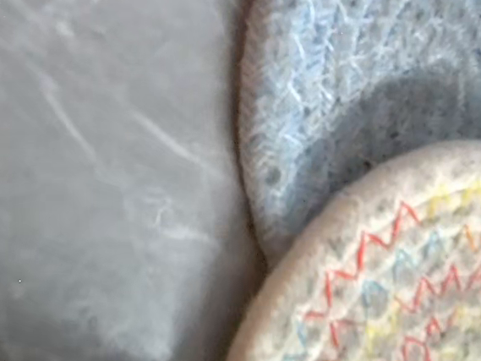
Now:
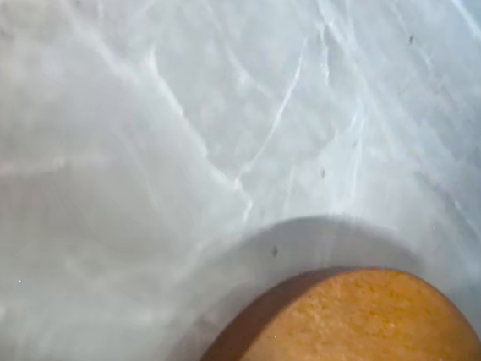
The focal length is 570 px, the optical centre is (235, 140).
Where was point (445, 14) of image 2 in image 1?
out of view
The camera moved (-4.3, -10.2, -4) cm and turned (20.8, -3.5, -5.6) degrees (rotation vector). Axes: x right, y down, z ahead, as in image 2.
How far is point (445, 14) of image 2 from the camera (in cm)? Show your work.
Same point in image 1: out of view, so can't triangulate
Depth by eye: about 18.3 cm
